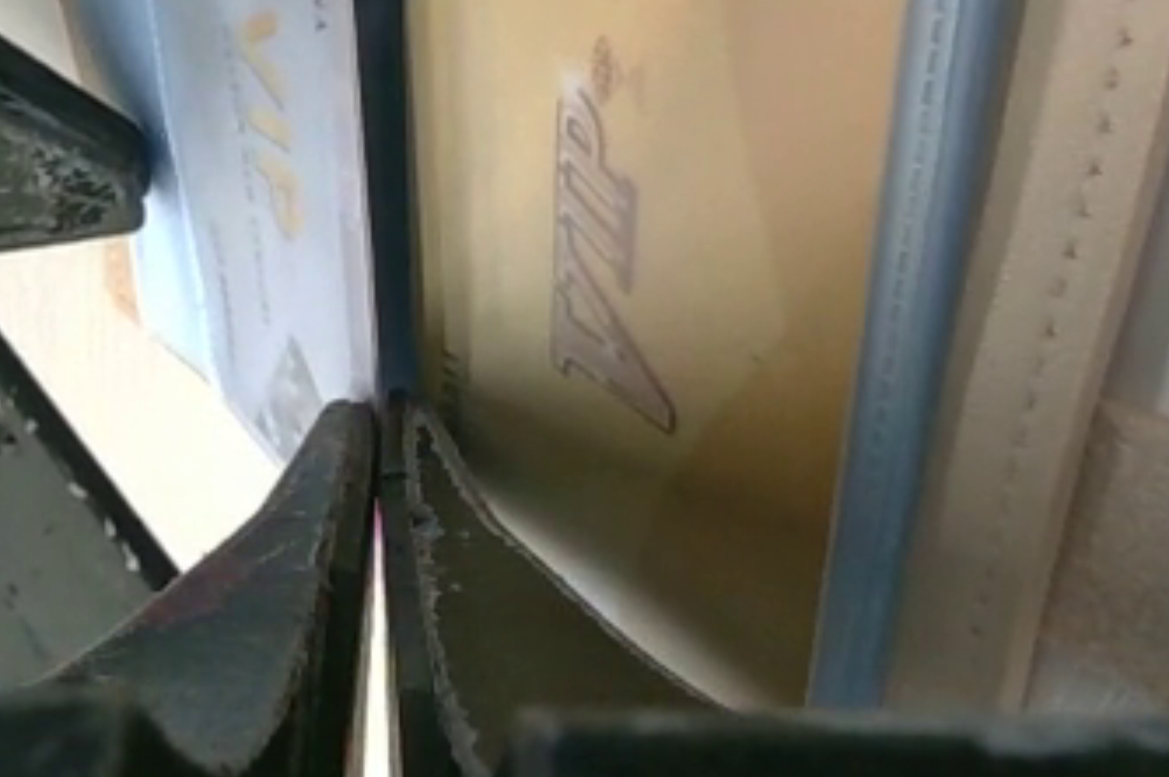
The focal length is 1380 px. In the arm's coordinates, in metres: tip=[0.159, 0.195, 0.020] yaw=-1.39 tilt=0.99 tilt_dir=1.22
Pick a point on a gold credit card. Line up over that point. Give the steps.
Gold credit card: pixel (652, 5)
Where the gripper would land: (464, 395)
Gap right in the image ~ 0.030 m
Gap up in the image ~ 0.053 m
Image right, in the arm's axes = (cos(yaw), sin(yaw)) = (cos(-1.39), sin(-1.39)) = (0.180, -0.984)
Image up, in the arm's axes = (-sin(yaw), cos(yaw)) = (0.984, 0.180)
Move = gap right * image right + gap up * image up = 0.030 * (0.180, -0.984) + 0.053 * (0.984, 0.180) = (0.058, -0.020) m
New position = tip + move = (0.159, 0.195) + (0.058, -0.020) = (0.217, 0.175) m
Distance to move = sqrt(0.058**2 + (-0.020)**2) = 0.061 m
Lined up before moving (within 0.02 m)? 0.061 >= 0.02, so no
